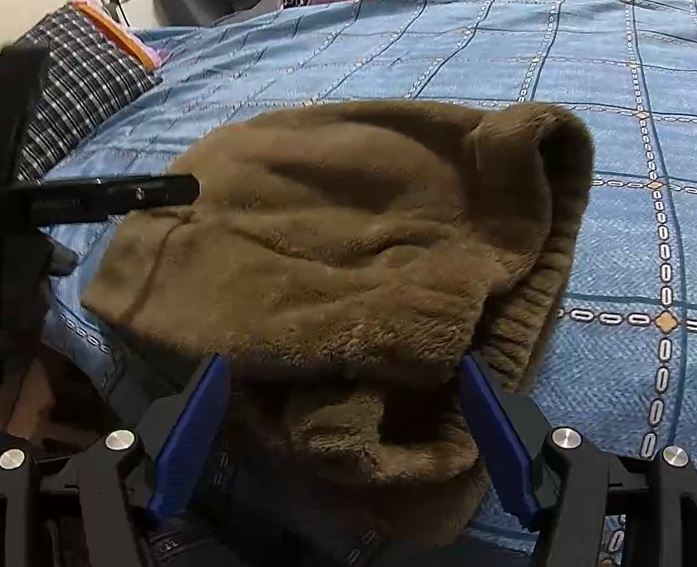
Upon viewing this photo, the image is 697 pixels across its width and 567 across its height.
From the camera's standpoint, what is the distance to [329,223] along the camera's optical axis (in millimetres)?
194

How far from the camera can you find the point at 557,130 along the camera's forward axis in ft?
0.487

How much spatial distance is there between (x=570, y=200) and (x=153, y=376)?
27.2cm

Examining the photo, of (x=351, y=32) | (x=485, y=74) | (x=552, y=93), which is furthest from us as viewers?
(x=351, y=32)

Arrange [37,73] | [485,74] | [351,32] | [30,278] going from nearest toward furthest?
[37,73] → [30,278] → [485,74] → [351,32]

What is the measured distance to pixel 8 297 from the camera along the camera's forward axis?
0.172 meters

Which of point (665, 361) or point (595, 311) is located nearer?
point (665, 361)

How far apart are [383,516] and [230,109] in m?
0.549

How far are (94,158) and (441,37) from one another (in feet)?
2.011

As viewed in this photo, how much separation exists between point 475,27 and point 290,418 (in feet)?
2.040

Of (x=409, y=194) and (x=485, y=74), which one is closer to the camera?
(x=409, y=194)

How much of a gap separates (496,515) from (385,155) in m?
0.187

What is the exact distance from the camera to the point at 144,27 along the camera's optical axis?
113.0cm

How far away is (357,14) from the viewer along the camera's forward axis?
656mm

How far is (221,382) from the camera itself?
110 millimetres

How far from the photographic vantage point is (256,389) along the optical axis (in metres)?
0.162

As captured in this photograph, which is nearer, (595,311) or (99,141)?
(595,311)

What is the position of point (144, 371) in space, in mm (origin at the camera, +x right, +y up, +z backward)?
(-145, -66, -258)

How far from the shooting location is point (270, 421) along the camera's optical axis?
15.5cm

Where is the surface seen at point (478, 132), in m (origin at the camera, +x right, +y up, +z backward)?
(0.061, 0.070, -0.172)

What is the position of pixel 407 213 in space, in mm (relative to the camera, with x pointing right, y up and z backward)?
(28, 33, -187)

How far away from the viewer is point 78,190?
15.6cm

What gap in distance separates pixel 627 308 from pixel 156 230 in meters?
0.277
